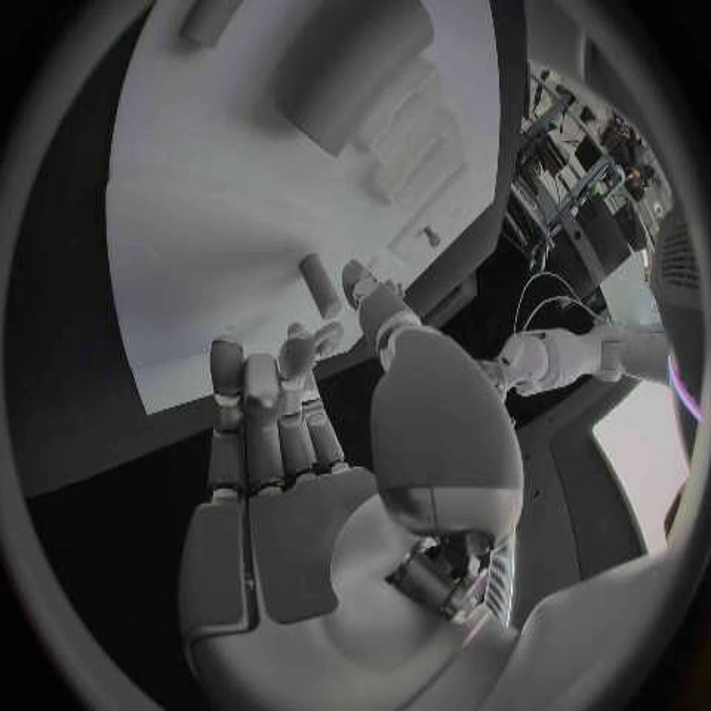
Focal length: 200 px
The small peg located at (317,286): less than 5 cm from camera?
Answer: Nope.
What distance separates the spot at (462,190) from the camera? I need it in cm. Leave out the unit.
Answer: 17.4
Roughly how far is the spot at (462,190) from the spot at (320,307) in the actual scene? I need it in cm. Leave out the unit.
Answer: 19.7
Quick one: depth of the spot at (205,329)? I need it in cm. Leave out the unit.
Answer: 12.7
Tell me if the spot at (414,147) is farther away than the spot at (283,282).
Answer: Nope.
Tell me how far into the scene the spot at (359,196) sits, measured from the camera. I need it in cm. Leave out the unit.
Answer: 12.8
